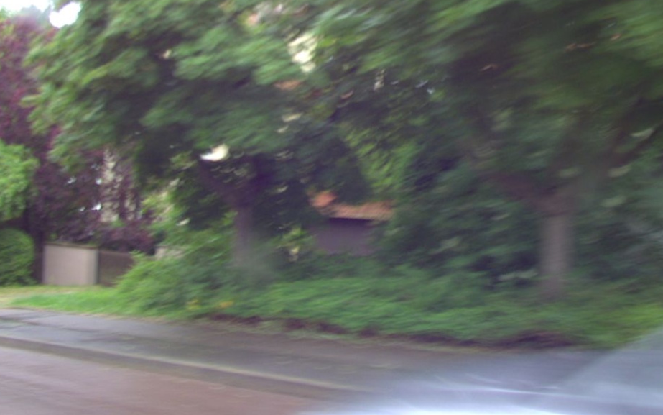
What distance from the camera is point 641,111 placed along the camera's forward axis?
7219mm

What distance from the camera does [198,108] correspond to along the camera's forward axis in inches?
354

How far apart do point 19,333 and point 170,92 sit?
13.4 ft

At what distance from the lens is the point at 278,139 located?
37.1 feet

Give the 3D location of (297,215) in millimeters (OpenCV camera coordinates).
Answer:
(-565, 130, 11896)

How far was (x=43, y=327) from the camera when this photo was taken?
1063 centimetres

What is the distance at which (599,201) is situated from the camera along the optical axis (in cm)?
1044

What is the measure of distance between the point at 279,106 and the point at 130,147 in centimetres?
257

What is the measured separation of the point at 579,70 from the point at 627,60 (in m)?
0.40

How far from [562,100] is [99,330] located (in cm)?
694

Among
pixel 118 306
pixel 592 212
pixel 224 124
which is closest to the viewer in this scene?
pixel 224 124

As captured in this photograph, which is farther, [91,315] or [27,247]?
[27,247]

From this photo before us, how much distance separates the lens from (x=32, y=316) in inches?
475

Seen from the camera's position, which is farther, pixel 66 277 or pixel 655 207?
pixel 66 277

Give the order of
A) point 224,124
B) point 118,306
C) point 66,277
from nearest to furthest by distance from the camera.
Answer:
point 224,124 → point 118,306 → point 66,277

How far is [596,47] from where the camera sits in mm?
5709

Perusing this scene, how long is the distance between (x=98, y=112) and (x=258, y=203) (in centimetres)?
309

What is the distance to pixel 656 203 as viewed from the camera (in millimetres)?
9212

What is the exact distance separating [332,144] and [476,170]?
3070mm

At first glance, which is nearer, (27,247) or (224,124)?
(224,124)

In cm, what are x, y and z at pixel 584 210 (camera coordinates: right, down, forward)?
(368, 4, 1049)

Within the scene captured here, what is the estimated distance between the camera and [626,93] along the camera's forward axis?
6.74 meters

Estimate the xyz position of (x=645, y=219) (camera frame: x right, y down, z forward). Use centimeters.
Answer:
(452, 17, 1038)
